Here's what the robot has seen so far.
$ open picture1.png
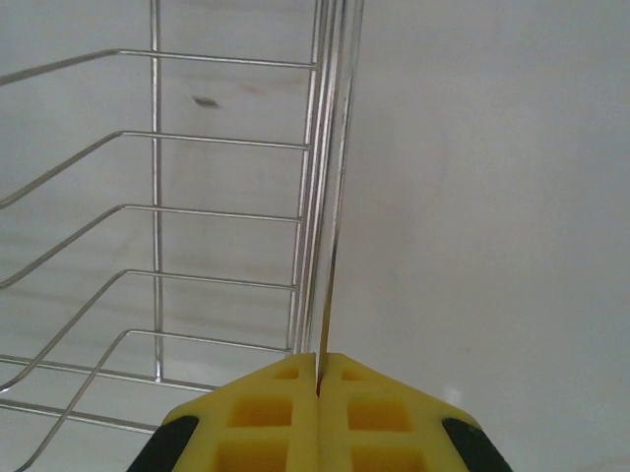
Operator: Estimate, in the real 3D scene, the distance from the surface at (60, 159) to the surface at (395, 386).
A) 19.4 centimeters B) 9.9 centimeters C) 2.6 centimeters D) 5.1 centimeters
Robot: A) 19.4 centimeters
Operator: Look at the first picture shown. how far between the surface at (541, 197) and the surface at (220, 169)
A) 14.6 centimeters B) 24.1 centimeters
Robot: A) 14.6 centimeters
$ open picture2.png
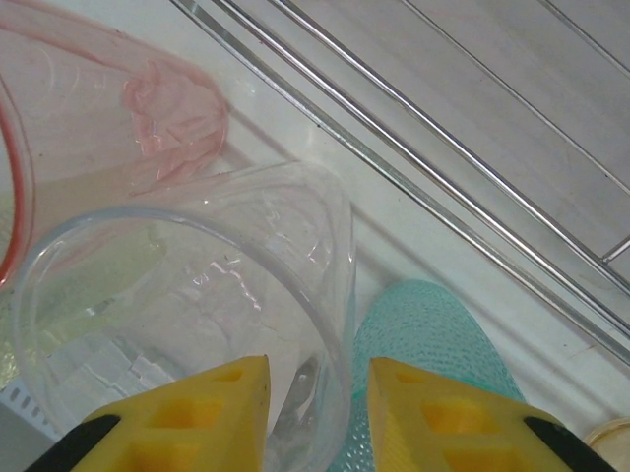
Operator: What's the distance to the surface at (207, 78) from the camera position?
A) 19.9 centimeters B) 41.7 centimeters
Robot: A) 19.9 centimeters
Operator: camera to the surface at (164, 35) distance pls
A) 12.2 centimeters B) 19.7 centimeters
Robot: B) 19.7 centimeters
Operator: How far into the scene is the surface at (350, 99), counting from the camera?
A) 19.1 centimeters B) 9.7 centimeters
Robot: A) 19.1 centimeters
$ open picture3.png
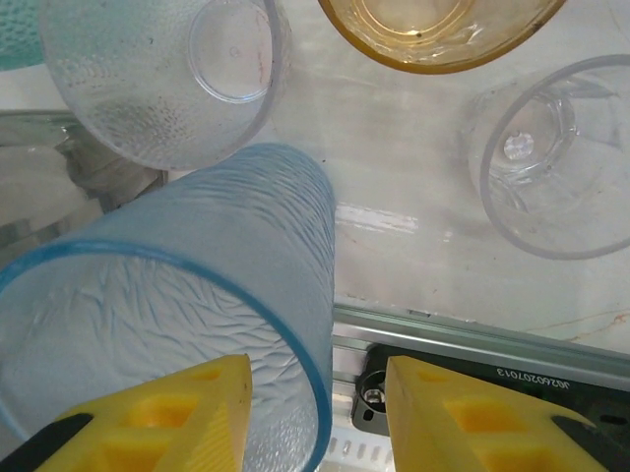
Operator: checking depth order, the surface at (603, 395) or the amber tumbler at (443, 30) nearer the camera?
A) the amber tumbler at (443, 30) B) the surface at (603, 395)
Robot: A) the amber tumbler at (443, 30)
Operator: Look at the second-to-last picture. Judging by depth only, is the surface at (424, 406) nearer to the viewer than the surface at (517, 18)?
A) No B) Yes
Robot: B) Yes
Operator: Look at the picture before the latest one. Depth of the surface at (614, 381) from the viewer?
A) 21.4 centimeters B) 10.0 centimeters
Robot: A) 21.4 centimeters
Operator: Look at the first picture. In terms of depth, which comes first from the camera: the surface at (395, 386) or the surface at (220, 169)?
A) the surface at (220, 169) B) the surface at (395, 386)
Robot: B) the surface at (395, 386)
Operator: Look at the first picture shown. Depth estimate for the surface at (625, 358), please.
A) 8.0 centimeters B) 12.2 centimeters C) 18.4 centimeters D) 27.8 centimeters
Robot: C) 18.4 centimeters
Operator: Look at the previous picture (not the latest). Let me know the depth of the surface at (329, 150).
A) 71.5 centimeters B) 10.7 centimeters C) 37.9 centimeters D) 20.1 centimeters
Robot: D) 20.1 centimeters
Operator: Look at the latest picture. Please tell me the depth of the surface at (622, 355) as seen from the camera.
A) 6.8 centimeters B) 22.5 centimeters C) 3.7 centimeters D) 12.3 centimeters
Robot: B) 22.5 centimeters
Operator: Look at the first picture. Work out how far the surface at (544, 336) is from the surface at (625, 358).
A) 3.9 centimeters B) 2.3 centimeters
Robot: A) 3.9 centimeters
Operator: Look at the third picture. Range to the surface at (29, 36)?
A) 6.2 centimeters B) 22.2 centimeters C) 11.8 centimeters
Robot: C) 11.8 centimeters
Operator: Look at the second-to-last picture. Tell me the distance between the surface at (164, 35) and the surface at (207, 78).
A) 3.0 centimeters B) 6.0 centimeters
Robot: A) 3.0 centimeters
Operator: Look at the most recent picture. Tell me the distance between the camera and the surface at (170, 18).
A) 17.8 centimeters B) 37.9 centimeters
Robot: A) 17.8 centimeters
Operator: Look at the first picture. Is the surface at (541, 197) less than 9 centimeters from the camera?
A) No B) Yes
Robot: A) No
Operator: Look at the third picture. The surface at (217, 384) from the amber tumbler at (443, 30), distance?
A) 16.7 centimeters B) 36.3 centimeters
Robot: A) 16.7 centimeters
